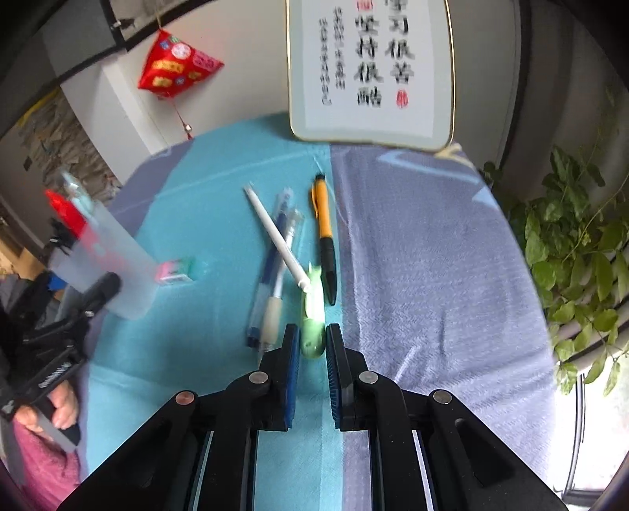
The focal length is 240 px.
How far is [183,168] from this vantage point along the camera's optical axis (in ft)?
1.046

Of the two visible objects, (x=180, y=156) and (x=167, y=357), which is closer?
(x=167, y=357)

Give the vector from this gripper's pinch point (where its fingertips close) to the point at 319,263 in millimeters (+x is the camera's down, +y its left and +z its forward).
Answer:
(-41, -4, 44)

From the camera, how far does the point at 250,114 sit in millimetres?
533

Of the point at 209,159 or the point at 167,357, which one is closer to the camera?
the point at 167,357

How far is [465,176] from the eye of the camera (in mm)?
193

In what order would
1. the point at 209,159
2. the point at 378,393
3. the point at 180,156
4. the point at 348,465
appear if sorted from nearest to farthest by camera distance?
the point at 378,393
the point at 348,465
the point at 209,159
the point at 180,156

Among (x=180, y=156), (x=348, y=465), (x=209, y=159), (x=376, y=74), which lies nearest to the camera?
(x=348, y=465)

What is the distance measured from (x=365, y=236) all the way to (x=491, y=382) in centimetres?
13.6

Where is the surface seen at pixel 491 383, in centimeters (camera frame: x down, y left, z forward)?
(6.8, -10.6, 10.2)

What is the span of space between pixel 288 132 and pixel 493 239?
28.4 cm

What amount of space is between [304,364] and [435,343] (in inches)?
3.11

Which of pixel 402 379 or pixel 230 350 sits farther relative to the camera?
pixel 230 350

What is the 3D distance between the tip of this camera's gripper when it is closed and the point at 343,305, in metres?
0.032

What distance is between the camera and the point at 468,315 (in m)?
0.130

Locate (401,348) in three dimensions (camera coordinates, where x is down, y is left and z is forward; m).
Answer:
(0.046, -0.052, 0.129)

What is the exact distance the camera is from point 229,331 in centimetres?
15.7

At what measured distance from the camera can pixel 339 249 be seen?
6.92 inches

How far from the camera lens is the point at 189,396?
66 millimetres

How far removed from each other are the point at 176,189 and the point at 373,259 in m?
0.279

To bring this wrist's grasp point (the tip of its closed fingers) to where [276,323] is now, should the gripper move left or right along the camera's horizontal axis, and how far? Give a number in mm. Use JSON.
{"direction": "left", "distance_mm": 24}

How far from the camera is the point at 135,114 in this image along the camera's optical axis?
45.8 centimetres

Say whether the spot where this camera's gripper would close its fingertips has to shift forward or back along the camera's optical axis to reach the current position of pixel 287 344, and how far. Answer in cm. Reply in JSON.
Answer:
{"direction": "back", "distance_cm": 2.7}

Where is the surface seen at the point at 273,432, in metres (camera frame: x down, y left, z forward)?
(0.094, 0.023, 0.115)

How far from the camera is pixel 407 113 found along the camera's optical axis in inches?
8.05

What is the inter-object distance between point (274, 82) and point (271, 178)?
42.2 cm

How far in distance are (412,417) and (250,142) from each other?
358 millimetres
